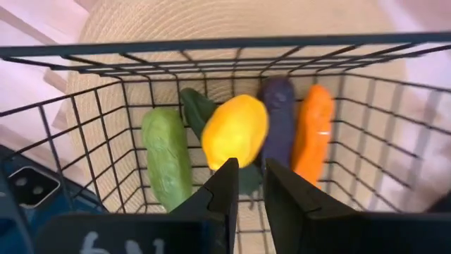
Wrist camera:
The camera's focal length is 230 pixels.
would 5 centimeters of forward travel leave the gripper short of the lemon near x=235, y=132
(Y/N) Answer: Y.
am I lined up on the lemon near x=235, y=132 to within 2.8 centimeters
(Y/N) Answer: Y.
